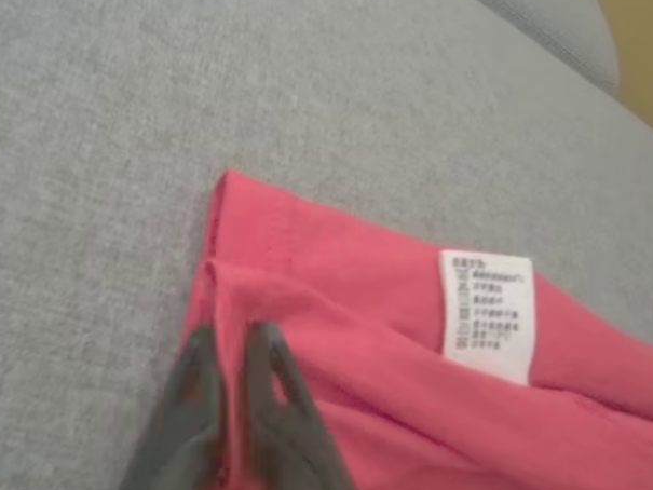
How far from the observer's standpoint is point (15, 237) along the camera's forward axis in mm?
96

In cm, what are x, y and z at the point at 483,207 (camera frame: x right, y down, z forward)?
(5.4, -1.3, 20.1)

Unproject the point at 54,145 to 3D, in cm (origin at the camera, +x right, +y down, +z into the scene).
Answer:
(-6.0, -2.3, 11.1)

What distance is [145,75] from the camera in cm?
13.7

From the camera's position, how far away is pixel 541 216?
223 mm

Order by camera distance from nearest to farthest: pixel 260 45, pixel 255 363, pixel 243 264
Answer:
pixel 255 363
pixel 243 264
pixel 260 45

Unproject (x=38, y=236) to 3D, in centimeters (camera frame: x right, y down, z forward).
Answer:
(-5.8, -0.2, 9.9)

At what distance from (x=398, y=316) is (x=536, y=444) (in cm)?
4.5

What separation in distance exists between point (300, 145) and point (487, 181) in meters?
0.085

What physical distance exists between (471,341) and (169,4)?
0.127 m

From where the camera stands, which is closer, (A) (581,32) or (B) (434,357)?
(B) (434,357)

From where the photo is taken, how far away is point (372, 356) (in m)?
0.115

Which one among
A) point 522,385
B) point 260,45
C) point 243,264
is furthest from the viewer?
point 260,45

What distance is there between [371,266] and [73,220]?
0.221 feet

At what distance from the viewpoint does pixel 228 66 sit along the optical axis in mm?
159

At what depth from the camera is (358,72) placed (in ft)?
0.652

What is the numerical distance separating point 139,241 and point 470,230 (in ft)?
0.382

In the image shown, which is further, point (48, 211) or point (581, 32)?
point (581, 32)

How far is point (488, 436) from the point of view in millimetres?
124

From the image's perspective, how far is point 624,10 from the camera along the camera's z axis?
75.8 cm

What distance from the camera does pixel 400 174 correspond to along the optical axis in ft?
0.595

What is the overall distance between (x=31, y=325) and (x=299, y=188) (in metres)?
0.082

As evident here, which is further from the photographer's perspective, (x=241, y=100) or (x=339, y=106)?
(x=339, y=106)
